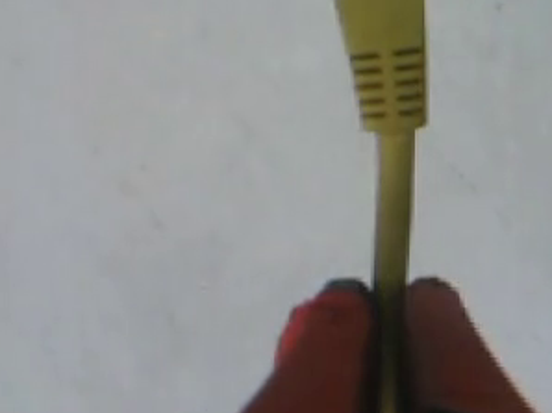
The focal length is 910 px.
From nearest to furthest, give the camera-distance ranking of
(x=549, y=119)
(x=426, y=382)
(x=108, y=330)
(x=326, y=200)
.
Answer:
(x=426, y=382) → (x=549, y=119) → (x=326, y=200) → (x=108, y=330)

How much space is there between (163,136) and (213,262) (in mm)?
37

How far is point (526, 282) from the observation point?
0.233 meters

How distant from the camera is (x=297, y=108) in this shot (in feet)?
0.789

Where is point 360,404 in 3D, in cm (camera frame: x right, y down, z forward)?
(0.8, 1.9, 8.8)

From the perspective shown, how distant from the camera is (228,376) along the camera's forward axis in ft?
0.864

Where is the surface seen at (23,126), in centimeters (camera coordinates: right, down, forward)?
(-7.0, -2.3, 26.6)

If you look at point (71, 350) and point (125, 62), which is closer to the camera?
point (125, 62)

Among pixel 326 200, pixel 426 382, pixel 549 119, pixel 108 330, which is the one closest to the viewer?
pixel 426 382

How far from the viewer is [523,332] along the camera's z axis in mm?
236

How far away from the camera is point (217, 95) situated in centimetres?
24.6

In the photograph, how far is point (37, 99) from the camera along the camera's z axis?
263 millimetres

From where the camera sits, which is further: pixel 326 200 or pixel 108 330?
pixel 108 330

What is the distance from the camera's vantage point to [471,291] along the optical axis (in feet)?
0.779

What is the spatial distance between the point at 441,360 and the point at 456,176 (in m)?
0.142

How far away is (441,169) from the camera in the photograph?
23.3 cm

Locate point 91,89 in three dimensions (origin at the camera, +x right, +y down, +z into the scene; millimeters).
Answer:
(-50, -32, 257)

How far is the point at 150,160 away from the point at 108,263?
3.3 cm

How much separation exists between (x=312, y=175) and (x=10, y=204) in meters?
0.089

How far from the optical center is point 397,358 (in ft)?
0.344

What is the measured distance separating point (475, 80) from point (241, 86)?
0.062 meters
